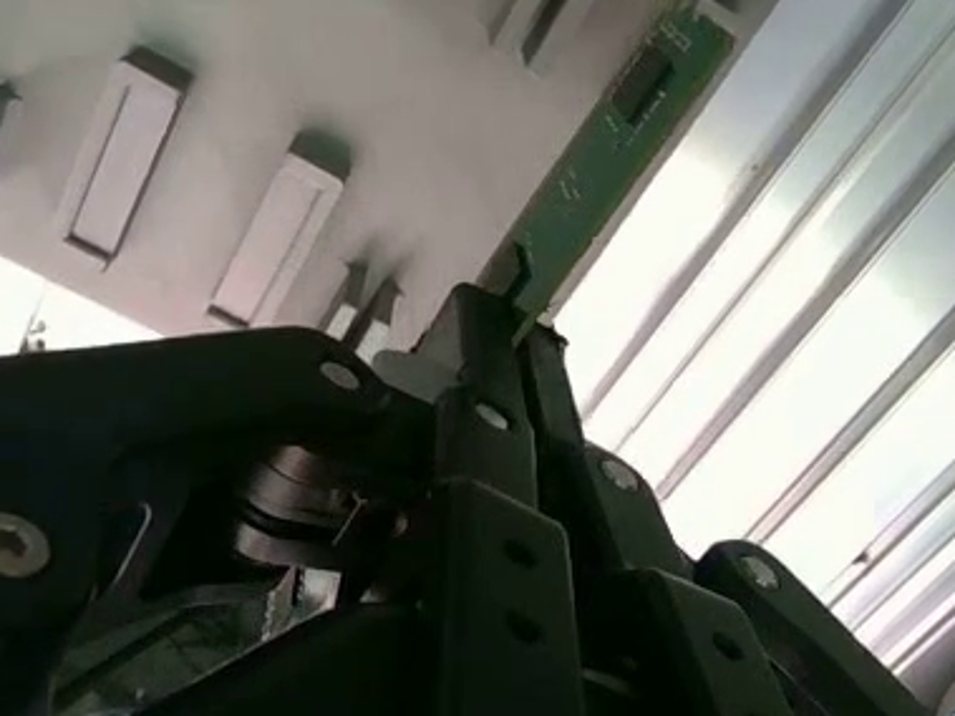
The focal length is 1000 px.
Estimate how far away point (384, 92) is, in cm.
26.1
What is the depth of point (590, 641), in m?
0.10
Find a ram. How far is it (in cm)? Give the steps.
Pixel: (623, 150)
Edge pixels: (529, 262), (708, 19)
Size in pixels = sqrt((708 - 529)**2 + (262 - 19)**2) = 302 px
Actual size ~ 4.6 cm
Distance from the camera = focal length * actual size / size in pixels = 1000 * 4.6 / 302 = 15.2 cm
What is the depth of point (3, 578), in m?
0.07
